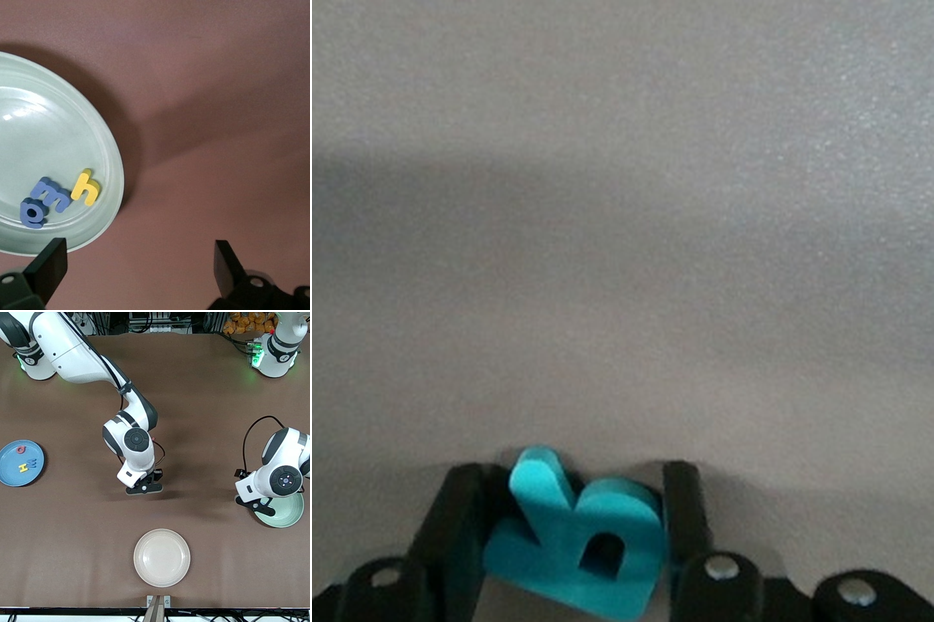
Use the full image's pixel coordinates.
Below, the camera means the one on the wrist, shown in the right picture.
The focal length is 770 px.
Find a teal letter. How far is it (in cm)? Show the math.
Location: (566, 539)
Endpoints: (558, 600), (603, 478)
Apparent span = sqrt((603 - 558)^2 + (600 - 478)^2) = 130 px
True span: about 2.5 cm
Distance = focal length * true span / apparent span = 770 * 2.5 / 130 = 14.8 cm
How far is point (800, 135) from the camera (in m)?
0.15
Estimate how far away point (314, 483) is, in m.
0.16
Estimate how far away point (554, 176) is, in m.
0.15
